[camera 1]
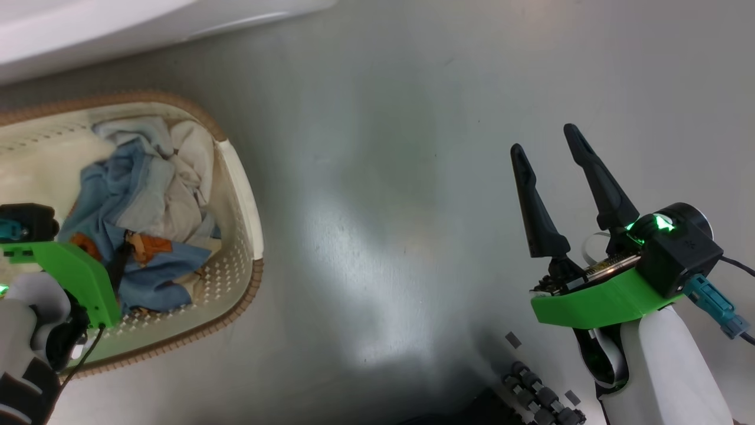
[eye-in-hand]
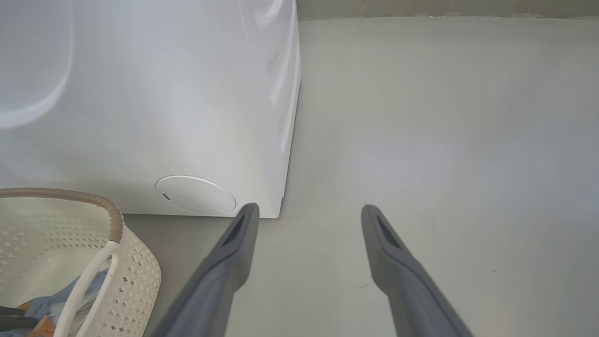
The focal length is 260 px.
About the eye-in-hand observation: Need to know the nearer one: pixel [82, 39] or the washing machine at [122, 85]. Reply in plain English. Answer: Pixel [82, 39] is nearer the lens.
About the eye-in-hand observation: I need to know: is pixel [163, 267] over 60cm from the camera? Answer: no
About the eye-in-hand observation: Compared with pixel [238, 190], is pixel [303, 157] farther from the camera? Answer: yes
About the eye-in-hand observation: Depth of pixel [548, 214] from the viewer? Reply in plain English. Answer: Its depth is about 35.8cm.
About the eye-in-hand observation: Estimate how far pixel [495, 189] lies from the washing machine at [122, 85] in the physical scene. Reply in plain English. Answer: ~49.2cm
